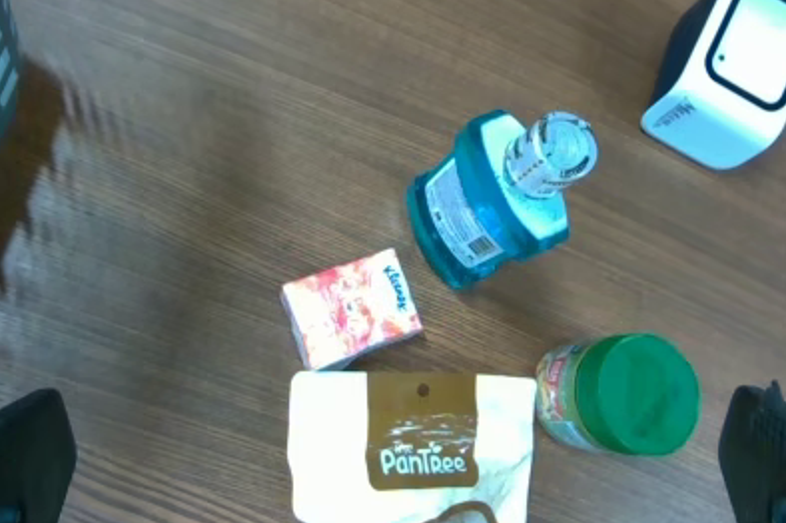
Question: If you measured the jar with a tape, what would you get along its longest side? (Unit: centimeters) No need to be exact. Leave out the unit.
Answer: 9

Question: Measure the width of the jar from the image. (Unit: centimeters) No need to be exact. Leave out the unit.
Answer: 6

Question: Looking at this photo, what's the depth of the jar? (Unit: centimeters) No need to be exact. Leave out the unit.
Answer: 35

